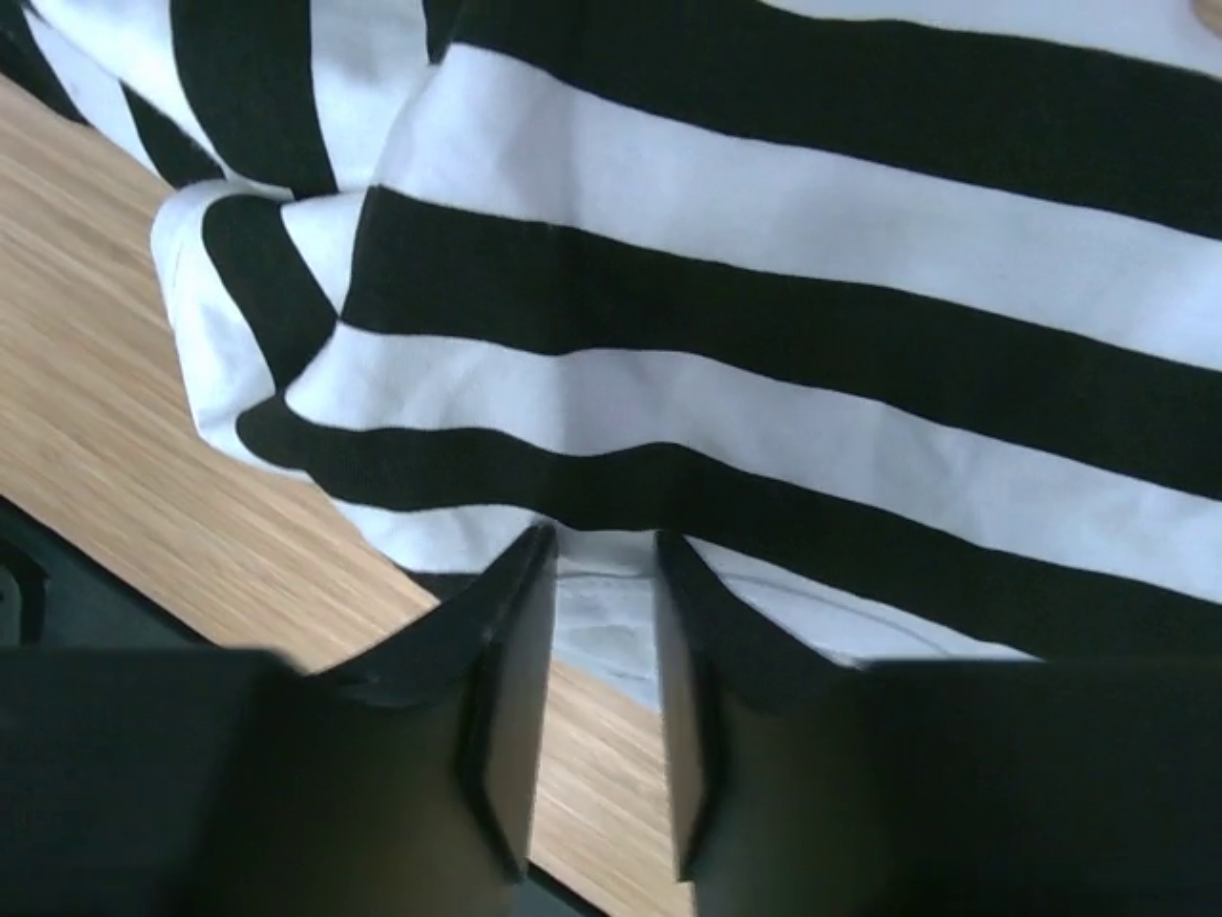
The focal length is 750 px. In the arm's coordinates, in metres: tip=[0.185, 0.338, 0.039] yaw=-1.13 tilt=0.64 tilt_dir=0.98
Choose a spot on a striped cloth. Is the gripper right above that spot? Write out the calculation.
Striped cloth: at (833, 291)
Where the gripper would land: (610, 536)
Gap right in the picture ≈ 0.038 m
Gap up in the picture ≈ 0.050 m
Picture right, in the arm's axes = (cos(yaw), sin(yaw)) = (cos(-1.13), sin(-1.13)) = (0.427, -0.904)
Picture up, in the arm's axes = (-sin(yaw), cos(yaw)) = (0.904, 0.427)
Move = gap right × picture right + gap up × picture up = 0.038 × (0.427, -0.904) + 0.050 × (0.904, 0.427) = (0.061, -0.013) m
New position = tip + move = (0.185, 0.338) + (0.061, -0.013) = (0.246, 0.325) m
Distance to move = √(0.061² + (-0.013)²) = 0.062 m
Lined up (within 0.02 m)? 0.062 ≥ 0.02, so no
